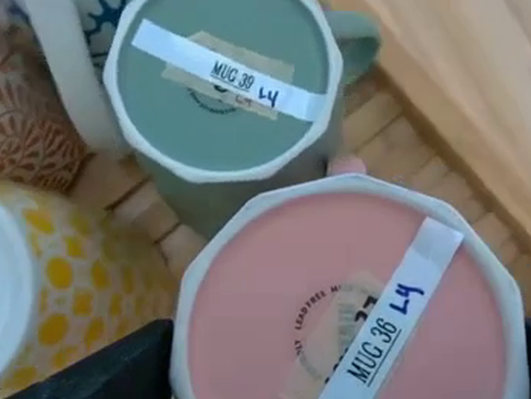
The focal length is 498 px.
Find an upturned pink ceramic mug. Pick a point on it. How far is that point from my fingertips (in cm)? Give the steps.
Where the fingertips would meet: pixel (352, 338), depth ≈ 10.9 cm
Upturned pink ceramic mug: pixel (351, 349), depth ≈ 10.2 cm
Forward = object depth - fingertip depth = 10.2 - 10.9 = -0.7 cm
Right of the fingertips ≈ -0.1 cm
Down from the fingertips ≈ 0.1 cm
Straight-line distance = √(forward² + right² + down²) = √((-0.7)² + (-0.1)² + 0.1²) = 0.7 cm
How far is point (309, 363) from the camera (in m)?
0.101
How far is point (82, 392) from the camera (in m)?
0.072
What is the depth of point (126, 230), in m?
0.204
